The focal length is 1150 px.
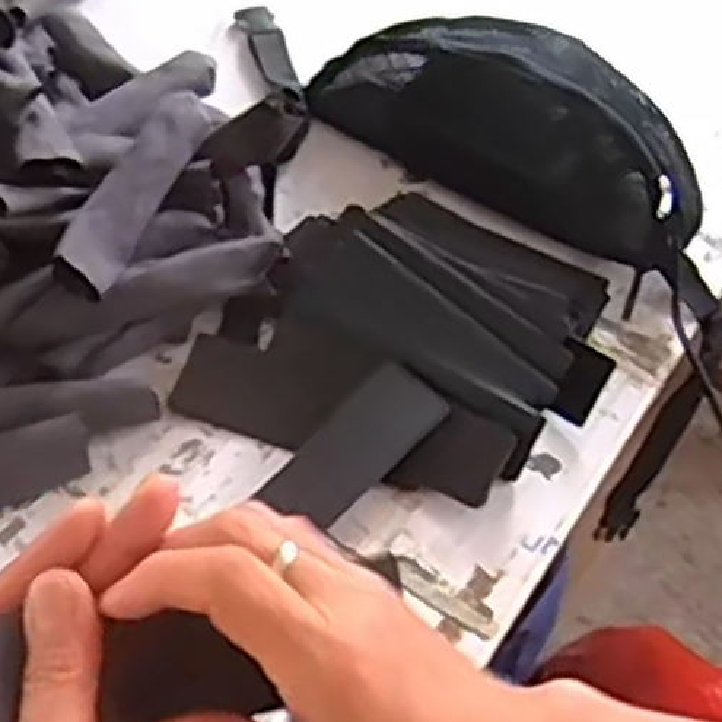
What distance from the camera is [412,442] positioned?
2.134ft

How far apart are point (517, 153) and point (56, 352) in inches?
12.37

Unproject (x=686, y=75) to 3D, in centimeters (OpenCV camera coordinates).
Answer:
(29.0, -25.4, 98.7)

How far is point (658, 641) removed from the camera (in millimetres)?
1136

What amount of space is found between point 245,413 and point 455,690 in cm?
32.5

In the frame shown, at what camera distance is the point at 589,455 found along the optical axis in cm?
66.2

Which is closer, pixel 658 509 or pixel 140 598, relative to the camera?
pixel 140 598

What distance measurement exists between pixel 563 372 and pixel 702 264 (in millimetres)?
181

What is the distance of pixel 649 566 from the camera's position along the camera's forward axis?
4.788ft

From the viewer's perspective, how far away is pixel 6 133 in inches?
25.57

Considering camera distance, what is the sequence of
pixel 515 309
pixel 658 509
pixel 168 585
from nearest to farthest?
pixel 168 585 < pixel 515 309 < pixel 658 509

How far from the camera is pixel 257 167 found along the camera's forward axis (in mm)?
744

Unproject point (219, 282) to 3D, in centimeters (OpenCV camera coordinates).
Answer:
(-8.0, -4.6, 65.7)

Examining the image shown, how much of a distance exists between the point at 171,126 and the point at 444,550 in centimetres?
29.0

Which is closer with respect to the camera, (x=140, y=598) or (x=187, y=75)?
(x=140, y=598)

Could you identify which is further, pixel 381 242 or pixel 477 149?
pixel 477 149

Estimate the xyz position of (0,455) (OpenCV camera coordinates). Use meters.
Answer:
(-0.186, 0.047, 0.621)

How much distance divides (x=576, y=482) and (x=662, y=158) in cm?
22.1

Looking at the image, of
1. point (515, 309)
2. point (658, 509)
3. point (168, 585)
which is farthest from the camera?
point (658, 509)

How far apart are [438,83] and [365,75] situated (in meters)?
0.055

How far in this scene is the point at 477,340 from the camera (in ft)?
2.122

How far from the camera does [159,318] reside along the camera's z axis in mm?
659

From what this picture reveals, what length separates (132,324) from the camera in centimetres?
65.9
